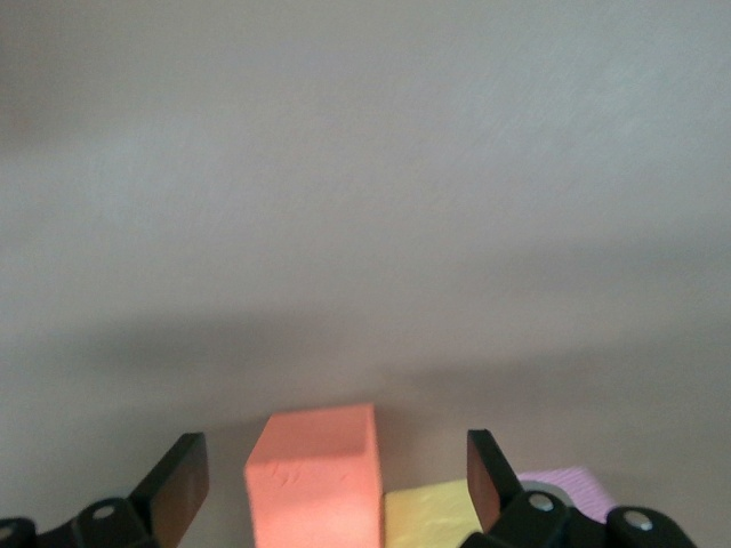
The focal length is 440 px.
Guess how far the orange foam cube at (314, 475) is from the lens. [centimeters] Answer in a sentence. The orange foam cube at (314, 475) has a depth from the camera of 21.1 cm.
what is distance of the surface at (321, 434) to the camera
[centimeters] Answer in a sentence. In camera coordinates, the surface at (321, 434) has a depth of 23.8 cm.
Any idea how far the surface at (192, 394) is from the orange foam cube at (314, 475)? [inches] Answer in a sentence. The real-world distance between the surface at (192, 394) and the orange foam cube at (314, 475) is approximately 4.2 in.
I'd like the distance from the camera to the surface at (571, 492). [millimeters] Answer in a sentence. Seen from the camera, the surface at (571, 492) lies at a depth of 259 mm.
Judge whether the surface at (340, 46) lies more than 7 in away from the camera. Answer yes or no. yes
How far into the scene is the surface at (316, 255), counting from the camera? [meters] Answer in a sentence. From the lens, the surface at (316, 255) is about 0.260 m away.
